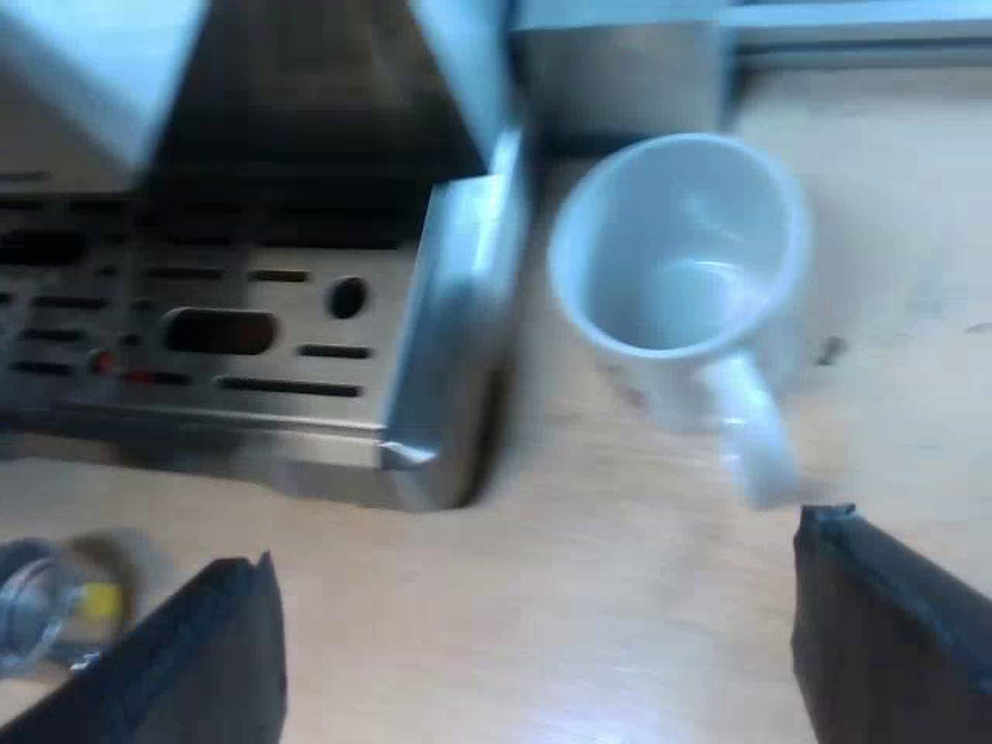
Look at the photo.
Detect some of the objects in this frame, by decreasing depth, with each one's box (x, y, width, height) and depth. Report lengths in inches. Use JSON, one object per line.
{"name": "silver espresso machine", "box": [0, 0, 530, 510], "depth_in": 16.0}
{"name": "white mug", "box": [549, 133, 263, 375], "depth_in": 15.1}

